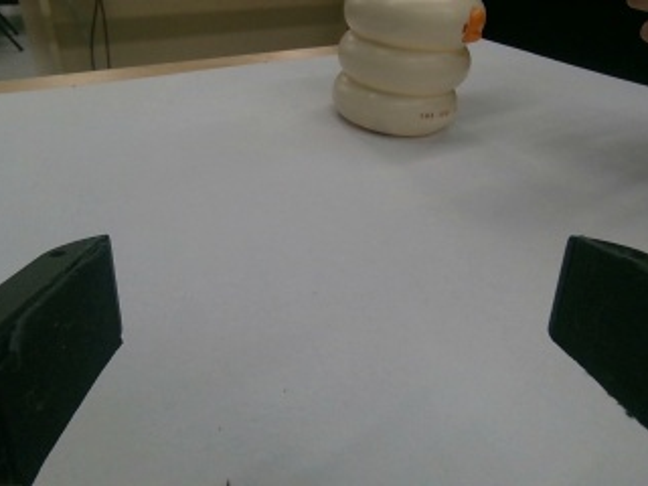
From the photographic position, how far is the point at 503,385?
17.6cm

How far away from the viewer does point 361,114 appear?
34.7cm

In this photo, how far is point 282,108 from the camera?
37.7cm

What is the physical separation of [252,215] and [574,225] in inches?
7.71

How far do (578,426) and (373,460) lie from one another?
0.079 metres

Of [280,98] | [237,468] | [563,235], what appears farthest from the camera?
[280,98]

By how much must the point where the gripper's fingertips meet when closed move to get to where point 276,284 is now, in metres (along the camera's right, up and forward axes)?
(-0.022, -0.012, 0.089)

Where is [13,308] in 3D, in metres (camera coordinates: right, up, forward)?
(-0.045, -0.010, 0.060)

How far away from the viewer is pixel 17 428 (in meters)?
0.059

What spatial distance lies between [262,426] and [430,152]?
0.830ft

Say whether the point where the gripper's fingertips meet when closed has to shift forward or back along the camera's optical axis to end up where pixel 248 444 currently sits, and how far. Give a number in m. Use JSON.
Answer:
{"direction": "forward", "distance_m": 0.028}

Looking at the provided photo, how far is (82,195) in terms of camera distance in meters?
0.237

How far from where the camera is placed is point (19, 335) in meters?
0.059

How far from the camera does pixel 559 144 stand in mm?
385

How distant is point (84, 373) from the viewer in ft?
0.251

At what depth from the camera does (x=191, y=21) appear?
1.453 m

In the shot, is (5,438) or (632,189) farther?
(632,189)

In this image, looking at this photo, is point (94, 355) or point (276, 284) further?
point (276, 284)

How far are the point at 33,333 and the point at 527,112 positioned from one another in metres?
0.472

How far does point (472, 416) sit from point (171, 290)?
131mm

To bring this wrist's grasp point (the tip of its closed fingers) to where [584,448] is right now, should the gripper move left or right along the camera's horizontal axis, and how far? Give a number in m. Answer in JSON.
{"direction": "right", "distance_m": 0.090}

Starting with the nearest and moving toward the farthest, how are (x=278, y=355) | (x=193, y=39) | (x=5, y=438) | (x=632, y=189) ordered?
(x=5, y=438) → (x=278, y=355) → (x=632, y=189) → (x=193, y=39)

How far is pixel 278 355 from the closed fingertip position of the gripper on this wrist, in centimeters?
7.0

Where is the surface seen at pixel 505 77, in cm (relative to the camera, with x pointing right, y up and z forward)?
(21.0, 19.3, 53.0)

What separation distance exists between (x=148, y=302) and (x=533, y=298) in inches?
7.04

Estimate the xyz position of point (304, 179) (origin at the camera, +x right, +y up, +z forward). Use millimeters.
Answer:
(-13, 41, 284)

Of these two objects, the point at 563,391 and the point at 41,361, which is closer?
the point at 41,361
